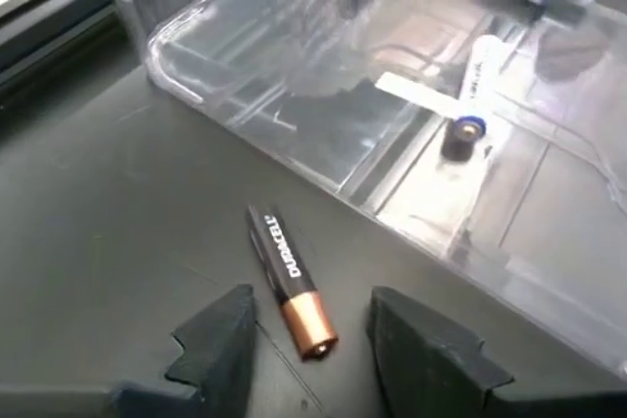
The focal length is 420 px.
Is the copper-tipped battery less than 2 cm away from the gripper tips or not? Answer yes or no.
yes
